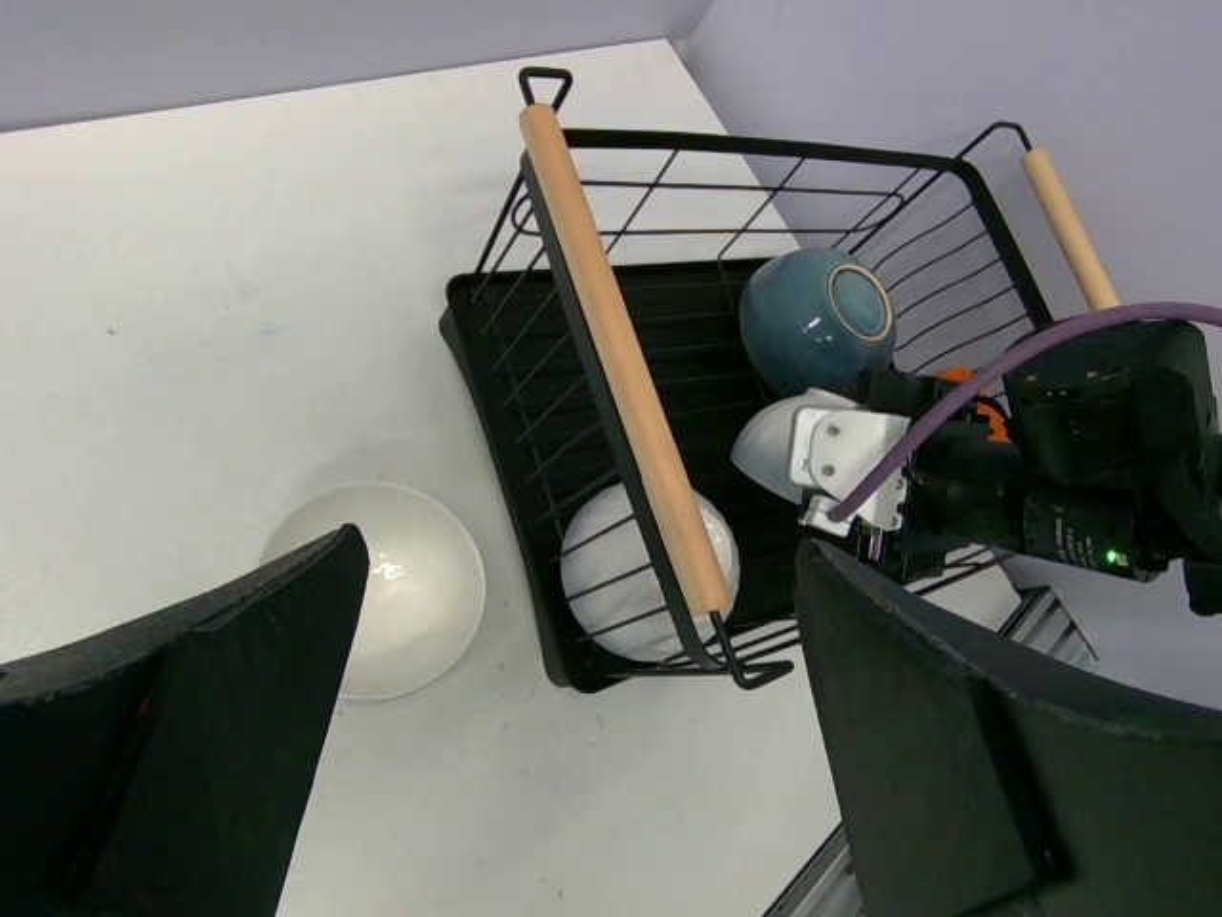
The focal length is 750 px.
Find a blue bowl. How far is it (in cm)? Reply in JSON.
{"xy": [816, 319], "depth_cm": 57.2}
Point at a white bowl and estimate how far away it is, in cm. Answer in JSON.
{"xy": [422, 610], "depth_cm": 43.5}
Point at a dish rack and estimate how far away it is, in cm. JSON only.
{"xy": [592, 323], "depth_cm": 33.6}
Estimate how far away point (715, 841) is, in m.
0.52
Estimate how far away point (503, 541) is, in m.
0.52
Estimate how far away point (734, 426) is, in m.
0.61
